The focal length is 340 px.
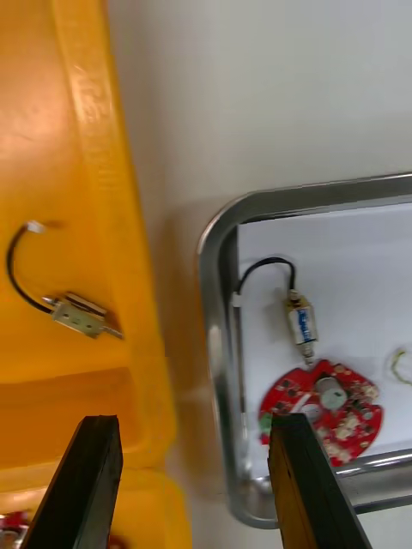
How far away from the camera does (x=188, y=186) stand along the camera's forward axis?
197mm

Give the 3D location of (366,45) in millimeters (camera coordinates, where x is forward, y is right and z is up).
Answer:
(182, 92, 121)

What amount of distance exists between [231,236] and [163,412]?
0.339 ft

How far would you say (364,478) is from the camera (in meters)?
0.270

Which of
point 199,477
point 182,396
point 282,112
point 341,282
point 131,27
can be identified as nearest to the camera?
point 131,27

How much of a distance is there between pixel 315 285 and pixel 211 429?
0.444 ft

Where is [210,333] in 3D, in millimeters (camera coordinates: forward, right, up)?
(197, 8, -39)

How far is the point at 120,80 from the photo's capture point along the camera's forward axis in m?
0.176

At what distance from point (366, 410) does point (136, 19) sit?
28.7 cm

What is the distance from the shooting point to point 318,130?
0.637ft

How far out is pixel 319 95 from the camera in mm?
188

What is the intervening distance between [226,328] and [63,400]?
110 millimetres

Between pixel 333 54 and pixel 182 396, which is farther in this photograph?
pixel 182 396

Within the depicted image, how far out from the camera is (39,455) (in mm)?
172

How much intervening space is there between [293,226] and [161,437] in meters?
0.140

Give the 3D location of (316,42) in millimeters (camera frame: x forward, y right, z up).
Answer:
(179, 64, 120)

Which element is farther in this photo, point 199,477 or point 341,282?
point 199,477

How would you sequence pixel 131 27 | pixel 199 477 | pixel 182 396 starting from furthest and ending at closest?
pixel 199 477
pixel 182 396
pixel 131 27

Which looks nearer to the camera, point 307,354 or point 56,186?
point 56,186

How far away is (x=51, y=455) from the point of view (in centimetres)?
17.1

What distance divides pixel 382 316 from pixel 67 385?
0.722 ft

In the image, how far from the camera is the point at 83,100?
117 mm

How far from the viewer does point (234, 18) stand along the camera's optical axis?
172 millimetres
